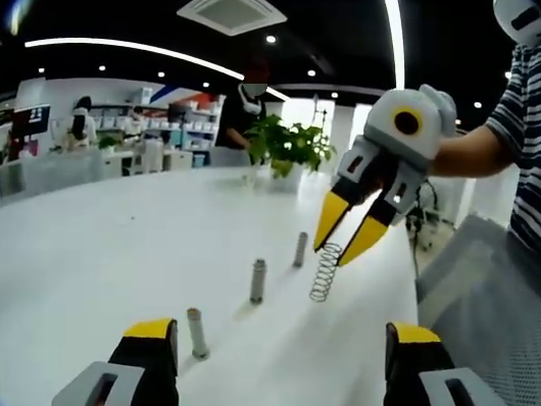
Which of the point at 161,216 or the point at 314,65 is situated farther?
the point at 314,65

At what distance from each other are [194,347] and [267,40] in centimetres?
408.6

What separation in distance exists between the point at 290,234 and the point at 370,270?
0.194m

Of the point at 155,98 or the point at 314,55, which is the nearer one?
the point at 314,55

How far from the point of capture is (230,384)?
132mm

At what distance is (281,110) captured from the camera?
539.8 centimetres

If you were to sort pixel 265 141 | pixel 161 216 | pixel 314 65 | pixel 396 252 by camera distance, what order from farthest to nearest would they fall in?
pixel 314 65
pixel 265 141
pixel 161 216
pixel 396 252

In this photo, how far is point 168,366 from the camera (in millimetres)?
63

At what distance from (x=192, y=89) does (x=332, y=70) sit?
3.179 metres

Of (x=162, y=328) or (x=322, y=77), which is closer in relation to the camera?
(x=162, y=328)

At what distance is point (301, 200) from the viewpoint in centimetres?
80.1

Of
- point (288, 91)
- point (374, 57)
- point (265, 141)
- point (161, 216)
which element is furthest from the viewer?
point (288, 91)

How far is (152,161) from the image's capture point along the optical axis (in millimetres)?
2410

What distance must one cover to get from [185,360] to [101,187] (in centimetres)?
87.3

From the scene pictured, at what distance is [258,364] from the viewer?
15.7 centimetres

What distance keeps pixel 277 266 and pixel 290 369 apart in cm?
18.9

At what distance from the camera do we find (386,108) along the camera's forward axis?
160 millimetres

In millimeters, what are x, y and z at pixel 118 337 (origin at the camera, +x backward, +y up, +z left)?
(-148, -129, 159)

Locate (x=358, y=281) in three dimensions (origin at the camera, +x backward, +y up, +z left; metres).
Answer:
(-0.312, -0.124, -0.142)

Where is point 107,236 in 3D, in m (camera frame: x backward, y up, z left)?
(-0.343, -0.057, 0.331)

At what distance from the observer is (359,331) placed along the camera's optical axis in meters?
0.204

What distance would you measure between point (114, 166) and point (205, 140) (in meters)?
2.966

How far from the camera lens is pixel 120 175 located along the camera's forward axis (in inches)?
85.86
